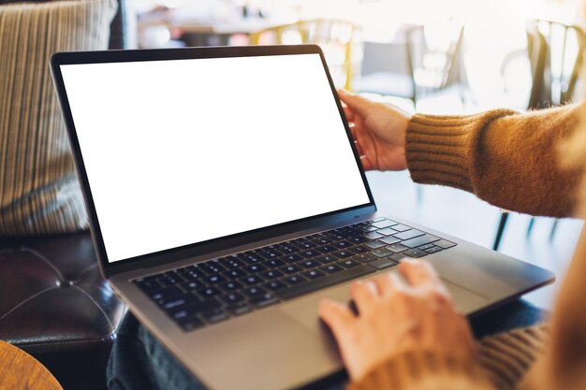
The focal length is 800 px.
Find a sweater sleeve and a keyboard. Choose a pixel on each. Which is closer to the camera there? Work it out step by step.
Sweater sleeve: at (498, 156), depth ≈ 79.6 cm
Keyboard: at (284, 271), depth ≈ 68.1 cm
Comparison: 68.1 < 79.6
Closer to the camera: keyboard
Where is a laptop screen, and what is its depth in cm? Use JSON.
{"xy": [210, 149], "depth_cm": 75.1}
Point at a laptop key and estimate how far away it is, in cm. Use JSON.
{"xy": [324, 281], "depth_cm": 66.9}
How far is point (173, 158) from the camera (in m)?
0.730
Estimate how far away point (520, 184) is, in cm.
77.8
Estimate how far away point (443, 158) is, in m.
0.846
